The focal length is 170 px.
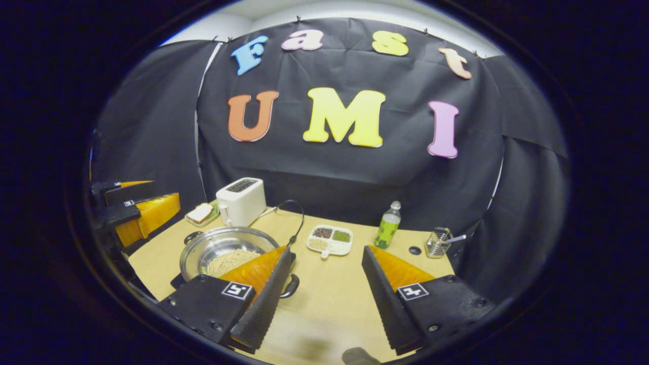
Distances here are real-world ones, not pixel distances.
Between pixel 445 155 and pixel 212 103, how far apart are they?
1212mm

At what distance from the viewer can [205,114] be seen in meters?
0.61

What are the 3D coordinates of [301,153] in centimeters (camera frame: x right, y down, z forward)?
(-11.7, -17.4, 73.3)

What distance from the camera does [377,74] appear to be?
558 millimetres

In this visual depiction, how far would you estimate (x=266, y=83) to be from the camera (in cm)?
62.3

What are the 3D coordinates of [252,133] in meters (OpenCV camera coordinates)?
(-0.366, -0.303, 0.705)

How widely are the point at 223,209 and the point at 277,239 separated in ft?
0.77

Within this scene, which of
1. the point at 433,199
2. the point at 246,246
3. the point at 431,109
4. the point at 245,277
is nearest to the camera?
the point at 245,277

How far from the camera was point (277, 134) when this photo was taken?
705 mm

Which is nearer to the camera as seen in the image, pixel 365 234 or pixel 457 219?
pixel 365 234

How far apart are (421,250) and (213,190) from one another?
3.858ft

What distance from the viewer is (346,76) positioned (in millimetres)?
593

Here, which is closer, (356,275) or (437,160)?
(356,275)

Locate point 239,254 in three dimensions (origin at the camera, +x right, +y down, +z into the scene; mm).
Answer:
(-225, 198, 343)

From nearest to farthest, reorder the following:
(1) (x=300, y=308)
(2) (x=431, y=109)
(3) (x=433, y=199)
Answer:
(1) (x=300, y=308) → (2) (x=431, y=109) → (3) (x=433, y=199)

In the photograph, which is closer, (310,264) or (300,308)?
(300,308)

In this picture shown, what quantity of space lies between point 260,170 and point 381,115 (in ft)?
2.13

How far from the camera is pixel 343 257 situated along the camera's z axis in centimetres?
49.1

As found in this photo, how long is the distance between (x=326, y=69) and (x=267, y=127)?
443 millimetres

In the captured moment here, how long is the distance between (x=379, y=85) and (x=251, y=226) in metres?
0.89

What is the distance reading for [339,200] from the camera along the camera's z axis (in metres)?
0.77

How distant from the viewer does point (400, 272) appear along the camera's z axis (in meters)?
0.09

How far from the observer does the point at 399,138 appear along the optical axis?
63.9 centimetres
